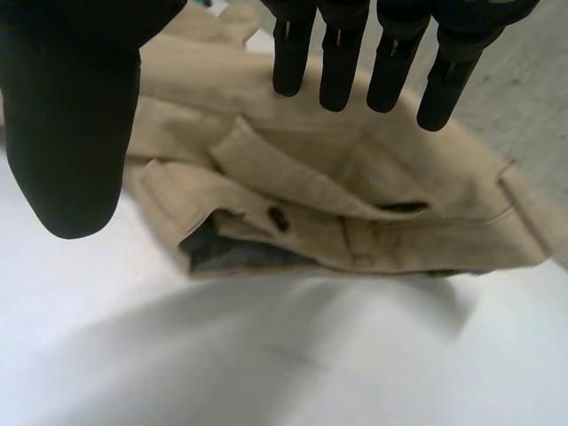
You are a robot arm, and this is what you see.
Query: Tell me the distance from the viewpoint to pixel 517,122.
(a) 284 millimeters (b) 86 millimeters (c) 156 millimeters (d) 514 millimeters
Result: (d) 514 millimeters
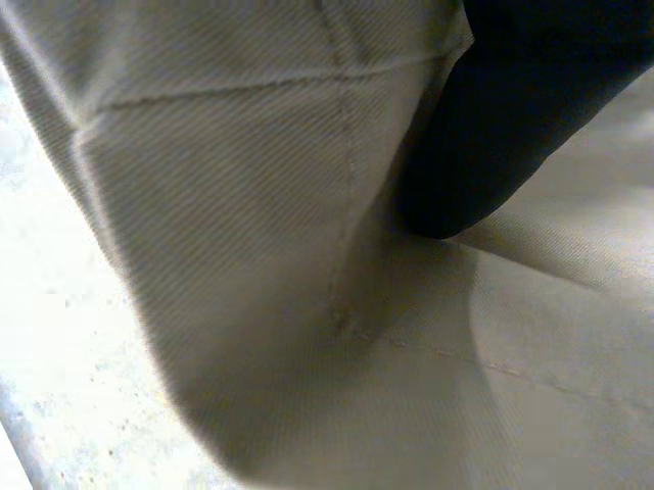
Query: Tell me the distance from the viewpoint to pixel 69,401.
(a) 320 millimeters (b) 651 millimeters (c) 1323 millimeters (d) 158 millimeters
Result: (b) 651 millimeters
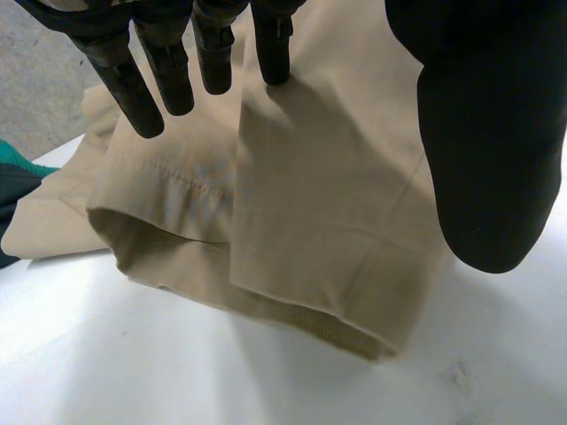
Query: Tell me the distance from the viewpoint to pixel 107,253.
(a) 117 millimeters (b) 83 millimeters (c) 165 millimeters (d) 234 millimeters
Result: (d) 234 millimeters
